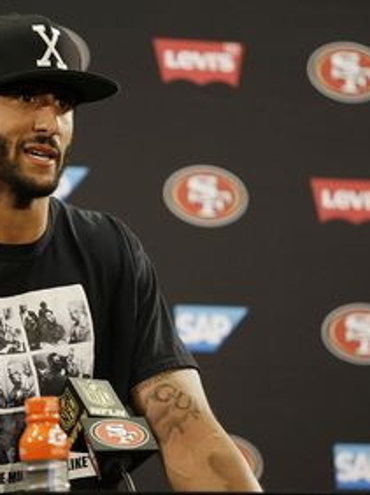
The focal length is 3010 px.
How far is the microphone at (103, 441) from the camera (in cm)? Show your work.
Edges: (66, 380), (136, 490)
True size across the view ≈ 19.8 cm
Size in the image = √((136 - 66)² + (490 - 380)²) = 130 px
Depth = focal length · true size / size in the image = 3010 · 19.8 / 130 = 458.4 cm
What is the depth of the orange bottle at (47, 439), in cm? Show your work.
Edges: (44, 396), (44, 492)
True size across the view ≈ 14.3 cm
Size in the image = 492 - 396 = 96 px
Depth = focal length · true size / size in the image = 3010 · 14.3 / 96 = 448.4 cm
